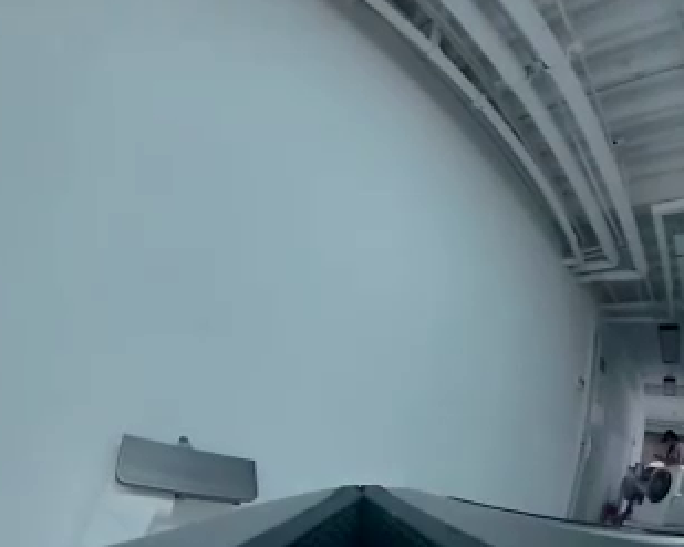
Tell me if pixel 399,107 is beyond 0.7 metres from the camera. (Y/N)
Y
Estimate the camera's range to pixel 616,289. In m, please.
2.33 metres
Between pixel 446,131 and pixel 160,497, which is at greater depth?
pixel 446,131
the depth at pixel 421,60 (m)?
1.34 metres
